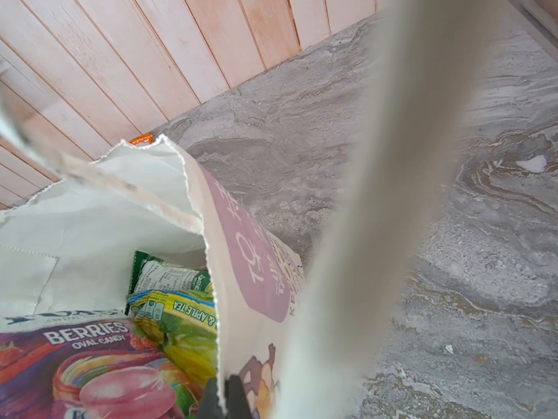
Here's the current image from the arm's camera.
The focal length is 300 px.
Point <134, 57>: how much farther than point <398, 341>? Say it as you would aloud. eighteen centimetres
how far away is point <500, 127> from the camera in this shot
Say it as you would aloud. thirty-eight centimetres
If you measured from the camera, would point <478, 198> or point <128, 12> be closer? point <478, 198>
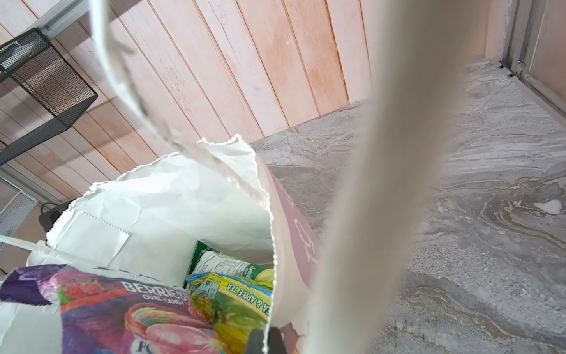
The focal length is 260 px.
Point <15, 97>: how much farther than point <563, 128>? Say it as you would aloud. eighteen centimetres
how far away is point <510, 29> from the camera in this shot
Say it as you would aloud. forty-seven centimetres
If you measured from the camera, would point <408, 277> or point <166, 214> be closer? point <166, 214>
